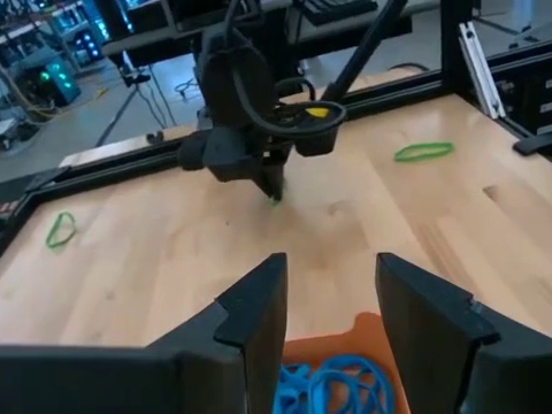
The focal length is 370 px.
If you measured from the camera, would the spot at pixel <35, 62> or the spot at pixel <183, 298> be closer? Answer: the spot at pixel <183, 298>
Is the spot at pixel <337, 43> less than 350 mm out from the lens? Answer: no
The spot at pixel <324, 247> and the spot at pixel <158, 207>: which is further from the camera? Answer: the spot at pixel <158, 207>
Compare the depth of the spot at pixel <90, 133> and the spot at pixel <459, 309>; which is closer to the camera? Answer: the spot at pixel <459, 309>
